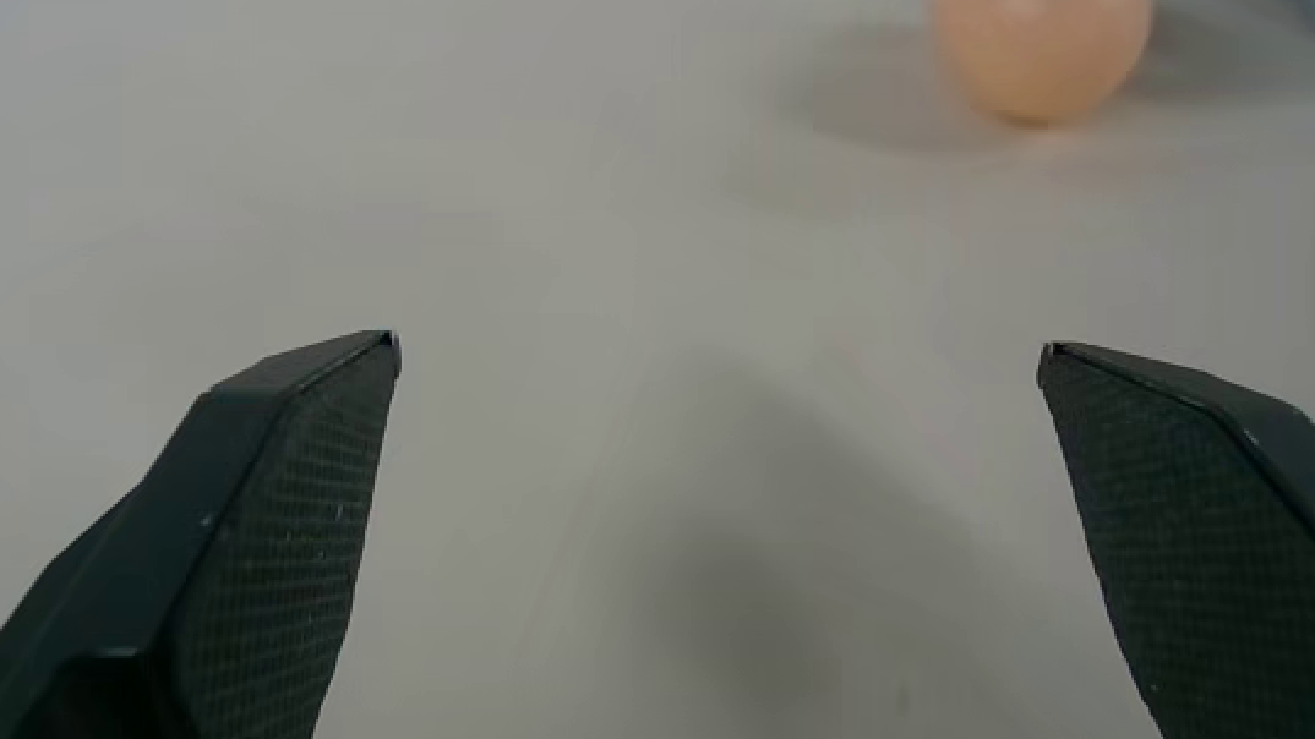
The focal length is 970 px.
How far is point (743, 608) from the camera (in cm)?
10.5
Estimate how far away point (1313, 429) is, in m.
0.07
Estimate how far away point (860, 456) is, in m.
0.13
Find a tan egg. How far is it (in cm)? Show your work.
Pixel: (1039, 1)
Endpoints: (931, 8), (1152, 8)
Size in pixels = 1152 − 931 = 221 px
Physical size ≈ 3.8 cm
Distance from the camera = focal length × physical size ÷ size in pixels = 970 × 3.8 ÷ 221 = 16.7 cm
